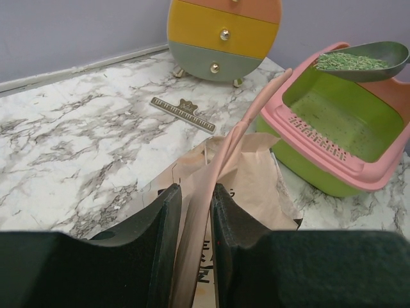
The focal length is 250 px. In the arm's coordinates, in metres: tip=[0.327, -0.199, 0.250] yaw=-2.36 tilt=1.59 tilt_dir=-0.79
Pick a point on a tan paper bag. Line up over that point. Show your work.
Tan paper bag: at (256, 173)
Going straight down, the gripper lands at: (195, 188)
Offset right in the picture: about 0.049 m
Offset up in the picture: about 0.029 m
Picture right, in the arm's axes = (cos(yaw), sin(yaw)) = (cos(-2.36), sin(-2.36)) = (-0.710, -0.704)
Picture up, in the arm's axes = (-sin(yaw), cos(yaw)) = (0.704, -0.710)
Move = offset right * picture right + offset up * picture up = 0.049 * (-0.710, -0.704) + 0.029 * (0.704, -0.710) = (-0.014, -0.055) m
Target = tip + move = (0.327, -0.199) + (-0.014, -0.055) = (0.313, -0.254) m
Distance to move = sqrt((-0.014)^2 + (-0.055)^2) = 0.057 m
Lined up before moving (within 0.02 m)? 0.057 >= 0.02, so no
